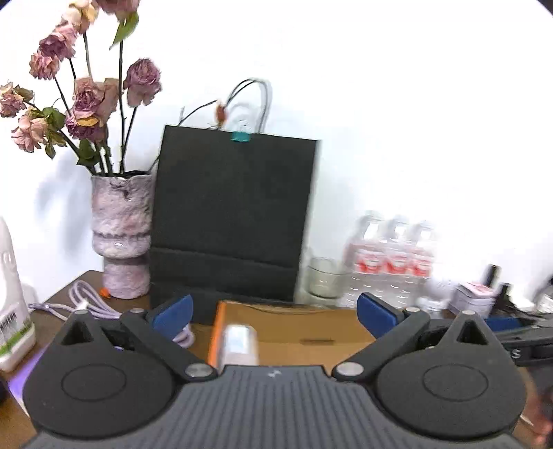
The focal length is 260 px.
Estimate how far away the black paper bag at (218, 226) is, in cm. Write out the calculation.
Physical size ≈ 24.2 cm
Endpoints: (152, 218), (304, 237)
Size in the image = √((304 - 152)² + (237 - 218)²) = 153 px
Distance from the camera = focal length × physical size / size in the image = 260 × 24.2 / 153 = 41.1 cm
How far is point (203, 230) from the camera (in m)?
0.390
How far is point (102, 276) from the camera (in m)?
0.487
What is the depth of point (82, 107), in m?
0.246
